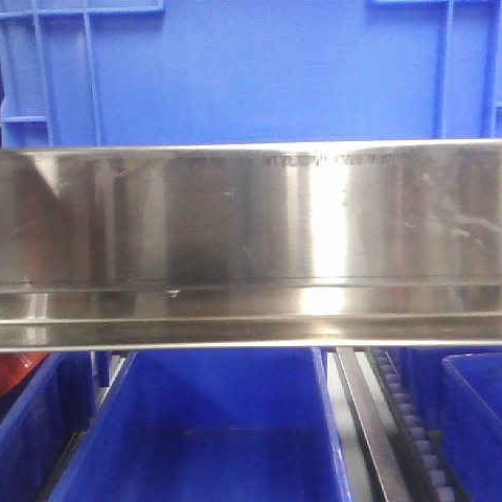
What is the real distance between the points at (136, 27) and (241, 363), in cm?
69.2
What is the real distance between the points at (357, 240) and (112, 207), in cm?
11.7
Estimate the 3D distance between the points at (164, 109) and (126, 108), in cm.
2.2
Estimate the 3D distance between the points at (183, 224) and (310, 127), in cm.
10.1
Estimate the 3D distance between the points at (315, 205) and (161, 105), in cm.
11.5
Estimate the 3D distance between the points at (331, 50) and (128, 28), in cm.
11.3
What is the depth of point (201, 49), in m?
0.286
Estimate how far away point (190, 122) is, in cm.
29.6
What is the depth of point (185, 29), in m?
0.284
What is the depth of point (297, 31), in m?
0.284
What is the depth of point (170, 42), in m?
0.285
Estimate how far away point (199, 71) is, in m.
0.289
